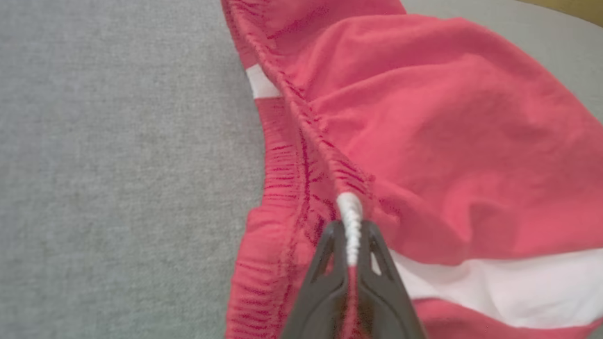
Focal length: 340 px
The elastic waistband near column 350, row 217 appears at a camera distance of 9.8 centimeters.
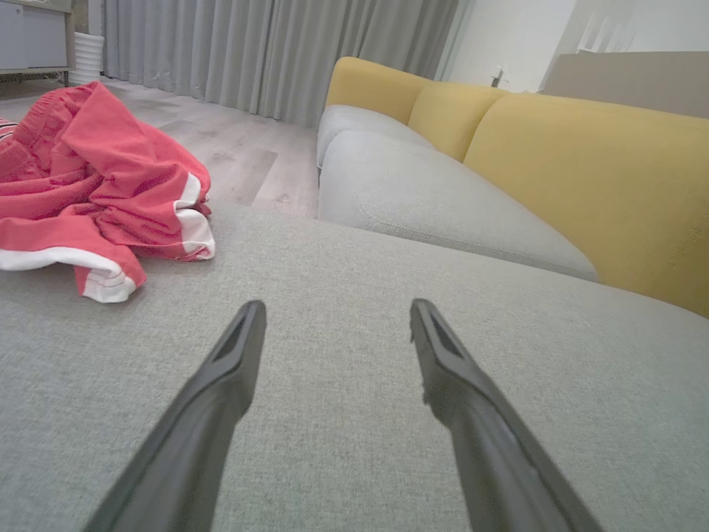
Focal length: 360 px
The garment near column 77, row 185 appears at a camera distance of 27.1 centimeters.
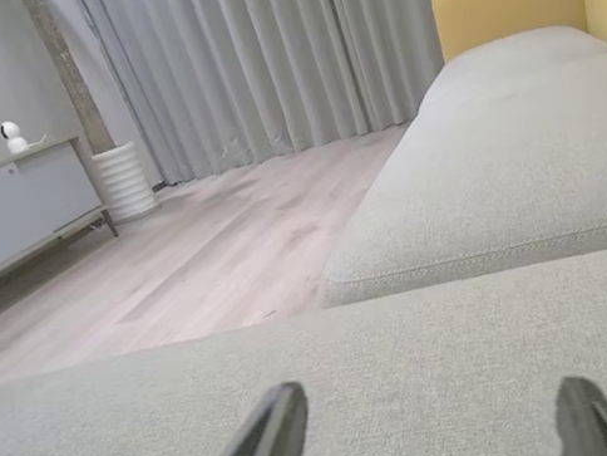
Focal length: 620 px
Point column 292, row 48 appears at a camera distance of 400.8 centimeters.
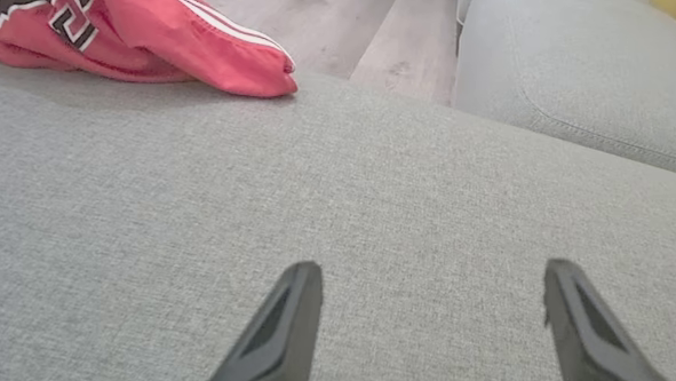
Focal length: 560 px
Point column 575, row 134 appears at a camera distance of 62.2 centimeters.
